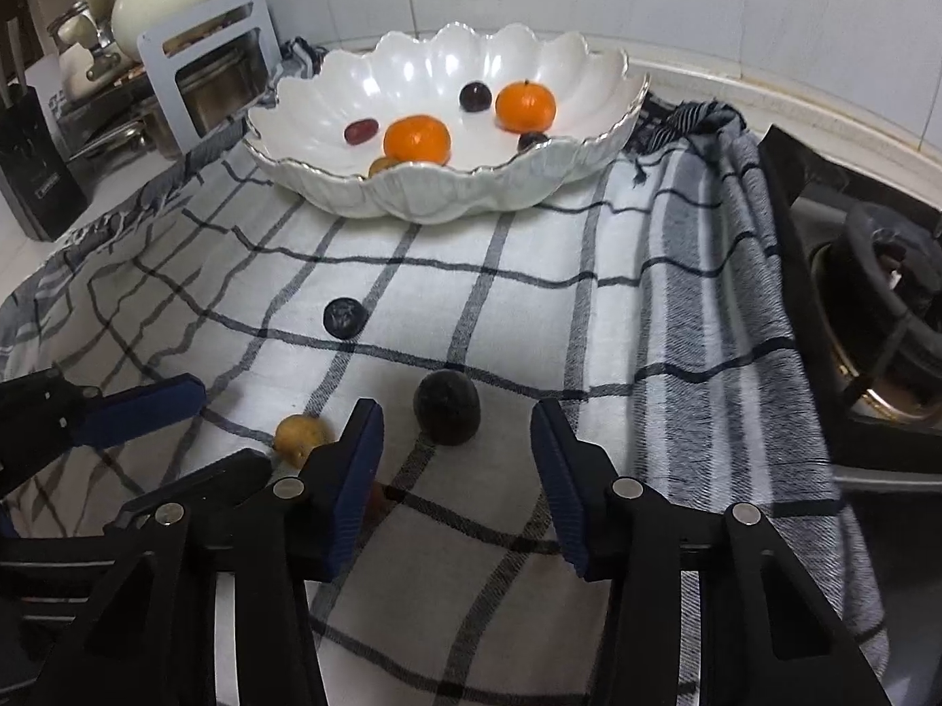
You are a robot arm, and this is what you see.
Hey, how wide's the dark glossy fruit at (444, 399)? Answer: 2.5cm
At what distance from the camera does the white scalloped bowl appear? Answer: 29.2cm
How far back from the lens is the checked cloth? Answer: 19.3cm
